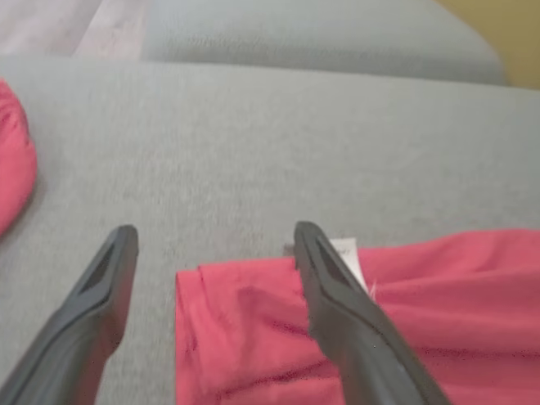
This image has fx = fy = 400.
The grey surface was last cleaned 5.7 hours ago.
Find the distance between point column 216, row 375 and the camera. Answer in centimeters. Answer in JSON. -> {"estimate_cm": 14.1}
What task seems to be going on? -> Handling or folding cloth
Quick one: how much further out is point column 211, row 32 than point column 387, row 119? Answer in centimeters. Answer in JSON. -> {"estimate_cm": 21.2}
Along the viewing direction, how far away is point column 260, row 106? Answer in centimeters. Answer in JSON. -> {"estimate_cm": 32.3}
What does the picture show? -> Two dark gripper fingers are over a piece of red fabric with a white tag on a grey surface, with more red material at the left edge.
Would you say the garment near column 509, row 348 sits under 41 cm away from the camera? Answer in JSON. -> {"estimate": true}
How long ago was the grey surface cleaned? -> 5.7 hours ago
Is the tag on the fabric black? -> No, the tag is white.
